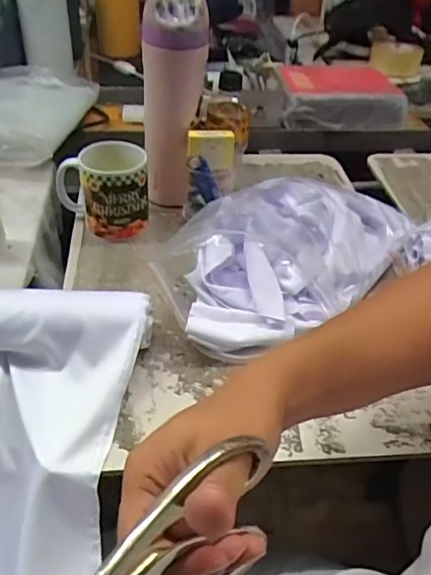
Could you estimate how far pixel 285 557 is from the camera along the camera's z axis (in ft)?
3.936

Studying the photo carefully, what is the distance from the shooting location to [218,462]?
0.242 metres

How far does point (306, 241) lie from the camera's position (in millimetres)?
569

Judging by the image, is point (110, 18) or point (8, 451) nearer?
point (8, 451)

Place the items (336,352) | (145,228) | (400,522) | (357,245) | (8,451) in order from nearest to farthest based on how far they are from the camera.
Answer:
(336,352)
(8,451)
(357,245)
(145,228)
(400,522)

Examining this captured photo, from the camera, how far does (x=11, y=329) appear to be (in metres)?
0.506

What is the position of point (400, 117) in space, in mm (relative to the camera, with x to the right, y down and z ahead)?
(324, -298, 959)

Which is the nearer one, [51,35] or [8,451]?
[8,451]

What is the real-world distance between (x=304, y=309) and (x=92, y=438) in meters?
0.250

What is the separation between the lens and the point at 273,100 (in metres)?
0.907

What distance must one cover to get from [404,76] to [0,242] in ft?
3.173

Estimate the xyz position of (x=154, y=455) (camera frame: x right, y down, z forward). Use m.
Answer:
(-0.030, 0.083, 0.265)

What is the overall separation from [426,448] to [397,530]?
0.885 metres

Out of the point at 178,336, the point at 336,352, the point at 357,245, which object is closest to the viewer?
the point at 336,352

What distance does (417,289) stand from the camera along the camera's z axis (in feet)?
1.270

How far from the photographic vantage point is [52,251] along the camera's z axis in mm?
751

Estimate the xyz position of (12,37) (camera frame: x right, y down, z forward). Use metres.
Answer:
(-0.385, -0.473, 1.014)

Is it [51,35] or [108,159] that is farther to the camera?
[51,35]

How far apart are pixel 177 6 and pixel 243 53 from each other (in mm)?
687

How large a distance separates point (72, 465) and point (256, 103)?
2.217 ft

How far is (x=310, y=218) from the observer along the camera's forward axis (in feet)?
1.839

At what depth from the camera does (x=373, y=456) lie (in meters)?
0.472

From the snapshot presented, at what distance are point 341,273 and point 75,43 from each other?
857 millimetres
